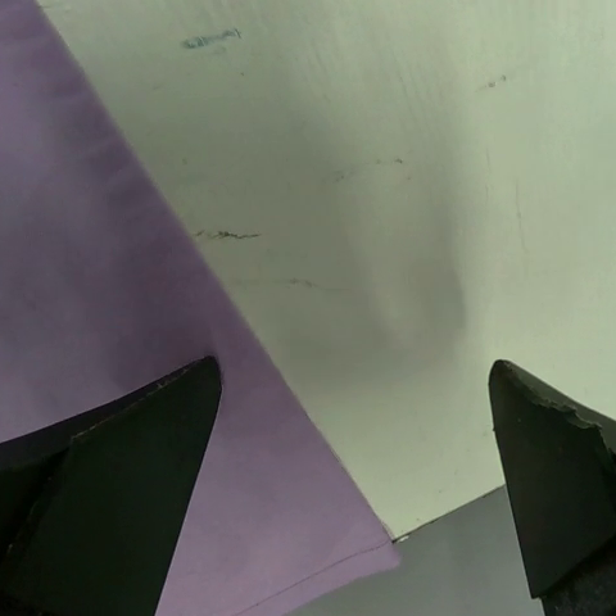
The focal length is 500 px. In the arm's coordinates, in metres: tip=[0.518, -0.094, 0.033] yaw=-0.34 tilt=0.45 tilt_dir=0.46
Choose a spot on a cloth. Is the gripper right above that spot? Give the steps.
Cloth: pixel (91, 295)
Spot straight below the gripper: (340, 348)
Gap right in the picture ≈ -0.064 m
Gap up in the picture ≈ 0.030 m
Picture right, in the arm's axes = (cos(yaw), sin(yaw)) = (cos(-0.34), sin(-0.34)) = (0.943, -0.333)
Picture up, in the arm's axes = (-sin(yaw), cos(yaw)) = (0.333, 0.943)
Move = gap right * picture right + gap up * picture up = -0.064 * (0.943, -0.333) + 0.030 * (0.333, 0.943) = (-0.050, 0.050) m
Target = tip + move = (0.518, -0.094) + (-0.050, 0.050) = (0.468, -0.044) m
Distance to move = sqrt((-0.050)^2 + 0.050^2) = 0.071 m
Lined up (within 0.02 m)? 0.071 >= 0.02, so no
